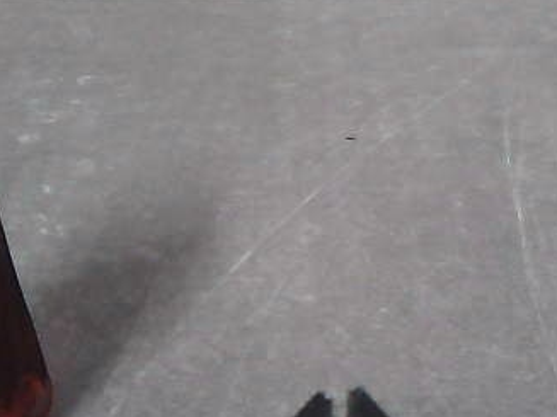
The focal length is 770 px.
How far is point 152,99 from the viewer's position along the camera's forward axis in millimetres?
509

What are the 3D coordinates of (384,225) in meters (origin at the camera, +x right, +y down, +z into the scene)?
(0.052, 0.008, 0.376)

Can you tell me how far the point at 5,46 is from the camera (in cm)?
59.0

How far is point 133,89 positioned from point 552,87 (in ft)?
0.927

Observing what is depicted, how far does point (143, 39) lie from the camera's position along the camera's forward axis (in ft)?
1.966

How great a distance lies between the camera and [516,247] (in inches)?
14.09

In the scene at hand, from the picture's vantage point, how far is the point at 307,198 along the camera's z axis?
0.400 m

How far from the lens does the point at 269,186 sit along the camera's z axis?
411mm

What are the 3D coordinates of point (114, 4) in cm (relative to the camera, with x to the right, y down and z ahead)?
(-13.8, -17.4, 67.3)

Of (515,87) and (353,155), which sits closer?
(353,155)

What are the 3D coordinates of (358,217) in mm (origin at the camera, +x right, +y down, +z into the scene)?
(40, 4, 383)

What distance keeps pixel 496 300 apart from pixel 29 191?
24.4cm

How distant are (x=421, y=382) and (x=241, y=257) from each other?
110 mm

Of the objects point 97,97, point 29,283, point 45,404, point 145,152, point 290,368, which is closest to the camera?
point 45,404

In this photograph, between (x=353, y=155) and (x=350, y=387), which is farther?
(x=353, y=155)

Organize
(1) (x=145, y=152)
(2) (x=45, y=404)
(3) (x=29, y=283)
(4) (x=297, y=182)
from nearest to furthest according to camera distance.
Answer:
(2) (x=45, y=404) < (3) (x=29, y=283) < (4) (x=297, y=182) < (1) (x=145, y=152)

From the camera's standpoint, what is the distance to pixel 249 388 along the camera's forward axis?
28.6 centimetres

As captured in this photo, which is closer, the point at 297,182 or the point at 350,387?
the point at 350,387

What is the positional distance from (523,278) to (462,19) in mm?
358

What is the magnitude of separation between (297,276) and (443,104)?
8.13 inches

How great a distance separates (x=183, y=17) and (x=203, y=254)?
0.340m

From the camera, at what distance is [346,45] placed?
0.589 meters

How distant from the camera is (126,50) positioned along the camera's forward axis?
1.909 ft
